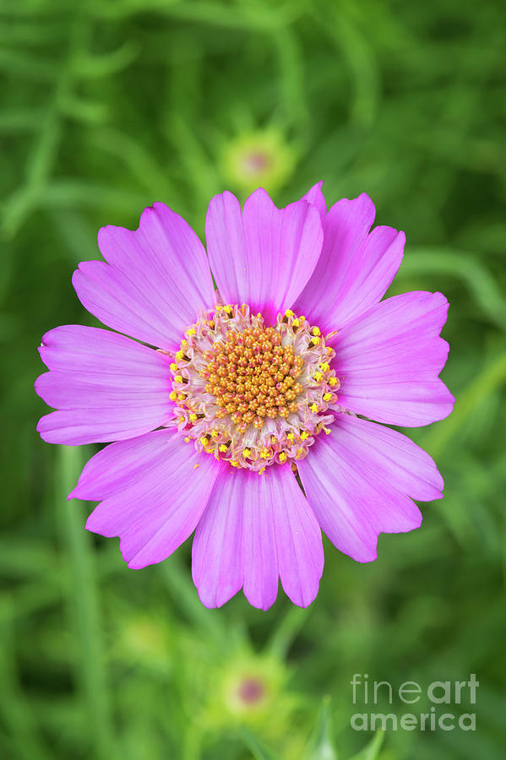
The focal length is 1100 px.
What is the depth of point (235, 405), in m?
0.19
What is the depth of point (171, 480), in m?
0.18
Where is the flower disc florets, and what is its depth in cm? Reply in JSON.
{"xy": [253, 387], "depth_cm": 18.6}
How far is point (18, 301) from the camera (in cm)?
27.0
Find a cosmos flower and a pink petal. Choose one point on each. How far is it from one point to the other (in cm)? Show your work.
Cosmos flower: pixel (248, 392), depth ~ 18.6 cm
Pink petal: pixel (367, 484), depth ~ 17.3 cm
Gap in the image plane ~ 2.4 cm
Depth gap = 18.6 - 17.3 = 1.3 cm
Straight-line distance = sqrt(gap in the image plane**2 + depth gap**2) = sqrt(2.4**2 + 1.3**2) = 2.7 cm
